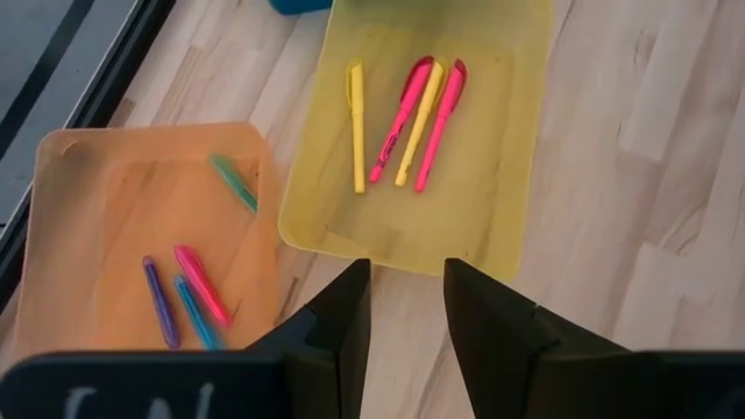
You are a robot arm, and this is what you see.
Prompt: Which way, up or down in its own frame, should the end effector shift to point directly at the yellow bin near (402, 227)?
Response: down

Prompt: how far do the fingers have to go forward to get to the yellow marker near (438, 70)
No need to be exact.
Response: 30 cm

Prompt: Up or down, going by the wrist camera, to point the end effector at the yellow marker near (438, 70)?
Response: up

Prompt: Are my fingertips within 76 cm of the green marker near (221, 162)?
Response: yep

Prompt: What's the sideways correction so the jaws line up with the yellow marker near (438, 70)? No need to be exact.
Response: 5 cm to the right

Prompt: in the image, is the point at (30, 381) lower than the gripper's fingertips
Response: yep

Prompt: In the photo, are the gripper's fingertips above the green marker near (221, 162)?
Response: nope

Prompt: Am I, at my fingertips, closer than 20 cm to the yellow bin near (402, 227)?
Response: nope

